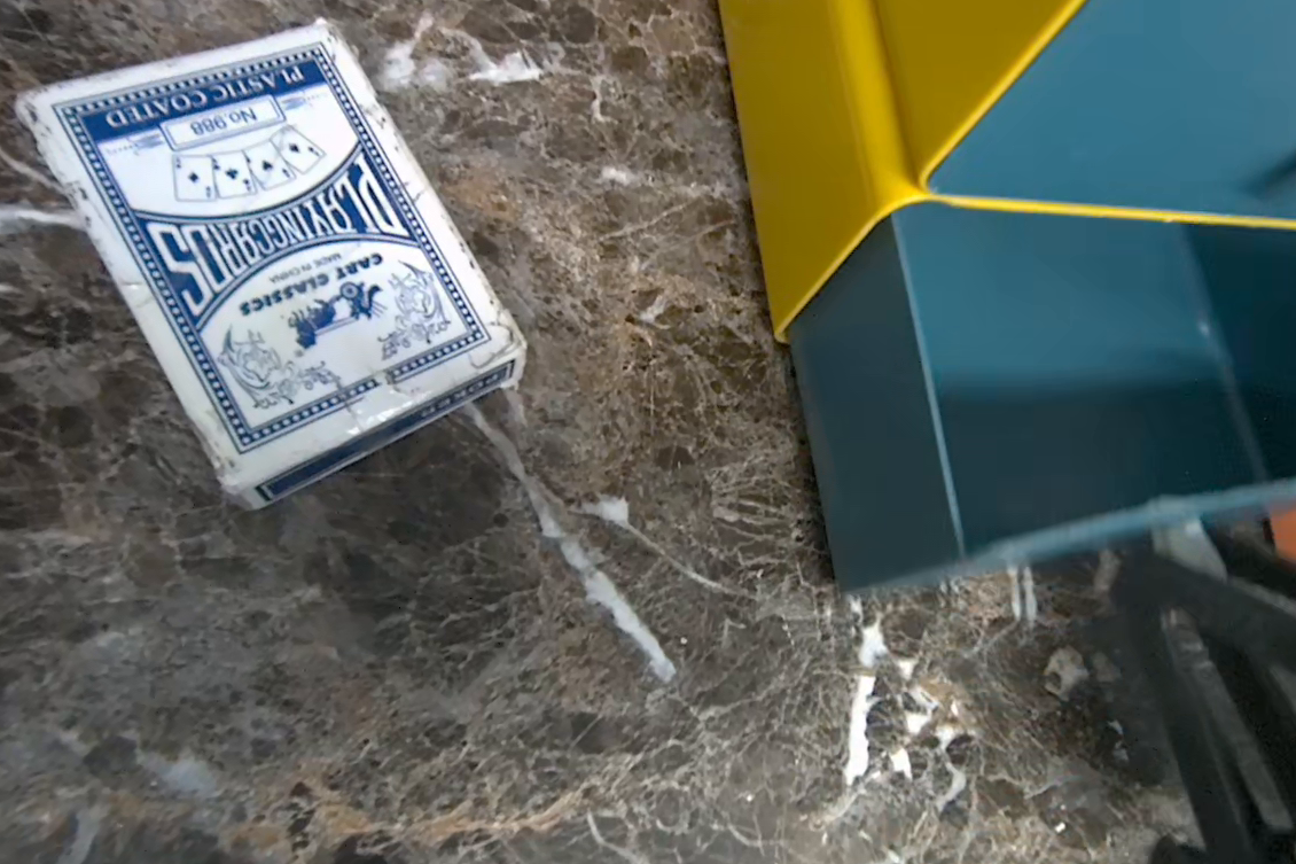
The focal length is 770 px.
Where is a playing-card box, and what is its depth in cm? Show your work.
Location: (321, 314)
Edges: (179, 58), (389, 441)
Span in the image = √((389 - 179)² + (441 - 58)²) = 437 px
True span ≈ 9.3 cm
Distance from the camera = focal length × true span / span in the image = 770 × 9.3 / 437 = 16.4 cm
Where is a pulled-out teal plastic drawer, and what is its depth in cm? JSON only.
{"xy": [1070, 382], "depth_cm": 25.4}
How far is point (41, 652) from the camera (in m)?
0.150
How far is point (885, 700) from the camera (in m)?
0.210
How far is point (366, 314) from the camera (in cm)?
17.2
